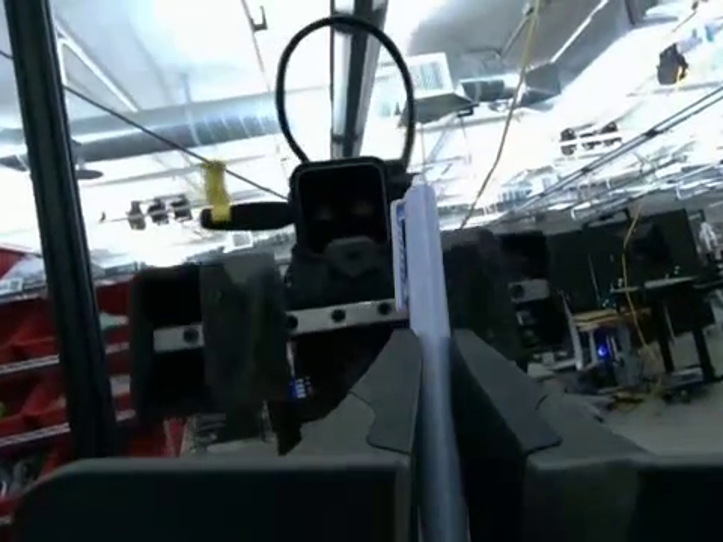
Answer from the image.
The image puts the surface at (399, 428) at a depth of 6.4 centimetres.
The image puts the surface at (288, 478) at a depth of 3.4 centimetres.
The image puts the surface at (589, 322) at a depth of 427.1 centimetres.
